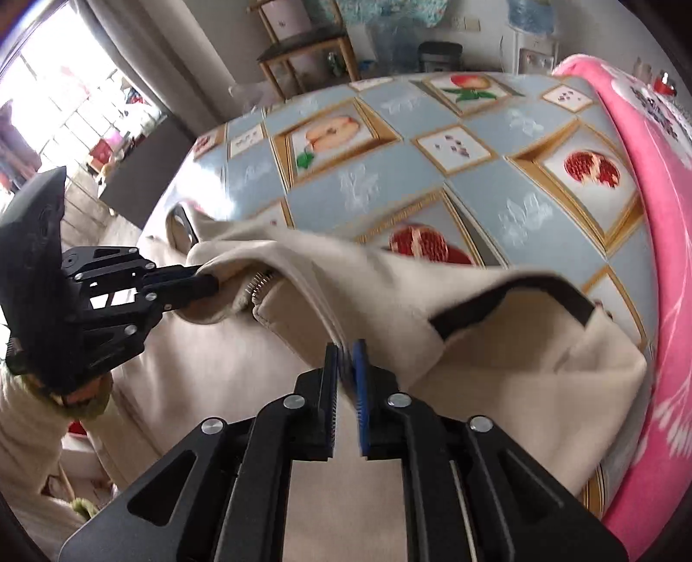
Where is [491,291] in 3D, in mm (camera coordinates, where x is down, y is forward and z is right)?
(3, 132, 83)

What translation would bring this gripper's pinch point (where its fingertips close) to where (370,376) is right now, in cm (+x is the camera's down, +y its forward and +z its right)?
(-0.4, -3.8, 0.9)

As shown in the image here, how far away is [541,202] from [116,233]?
233.5 cm

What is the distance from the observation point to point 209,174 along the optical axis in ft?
1.09

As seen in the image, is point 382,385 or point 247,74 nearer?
point 382,385

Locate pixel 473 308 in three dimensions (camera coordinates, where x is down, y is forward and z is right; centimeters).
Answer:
(1.2, 13.3, 7.1)

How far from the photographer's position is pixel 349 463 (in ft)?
0.43

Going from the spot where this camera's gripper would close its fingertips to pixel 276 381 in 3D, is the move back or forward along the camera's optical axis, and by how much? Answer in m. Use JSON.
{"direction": "forward", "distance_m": 0.038}

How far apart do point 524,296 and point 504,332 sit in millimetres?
28

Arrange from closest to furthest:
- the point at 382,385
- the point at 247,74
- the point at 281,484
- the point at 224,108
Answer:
the point at 281,484
the point at 382,385
the point at 247,74
the point at 224,108

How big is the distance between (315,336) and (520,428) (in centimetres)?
13.2

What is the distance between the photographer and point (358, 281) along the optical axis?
150 mm

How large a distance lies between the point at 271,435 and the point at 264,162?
1.037 feet

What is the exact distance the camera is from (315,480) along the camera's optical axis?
0.434ft

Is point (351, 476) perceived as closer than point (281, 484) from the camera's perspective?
No

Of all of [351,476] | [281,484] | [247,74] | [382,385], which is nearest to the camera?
[281,484]

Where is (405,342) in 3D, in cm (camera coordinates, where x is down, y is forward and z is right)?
(2.8, 12.8, 3.1)

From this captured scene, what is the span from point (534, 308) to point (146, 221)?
1.67m

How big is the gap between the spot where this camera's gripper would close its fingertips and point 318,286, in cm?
3.9

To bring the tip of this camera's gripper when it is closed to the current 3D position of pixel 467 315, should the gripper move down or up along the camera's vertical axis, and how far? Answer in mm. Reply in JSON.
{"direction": "up", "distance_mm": 20}

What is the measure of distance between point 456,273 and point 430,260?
0.145 feet

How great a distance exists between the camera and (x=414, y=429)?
64mm

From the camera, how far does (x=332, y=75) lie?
1319 mm

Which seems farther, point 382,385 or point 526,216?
point 526,216

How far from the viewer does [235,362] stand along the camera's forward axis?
0.18m

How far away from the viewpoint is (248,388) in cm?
17.2

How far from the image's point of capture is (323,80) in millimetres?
1314
